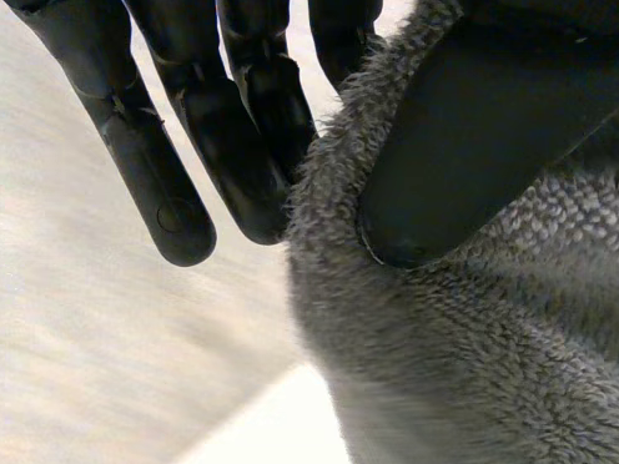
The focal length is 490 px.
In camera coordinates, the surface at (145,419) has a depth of 19.2 in.
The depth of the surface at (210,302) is 21.2 in.
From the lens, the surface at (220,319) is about 21.2 in away.
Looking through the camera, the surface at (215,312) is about 21.2 in away.
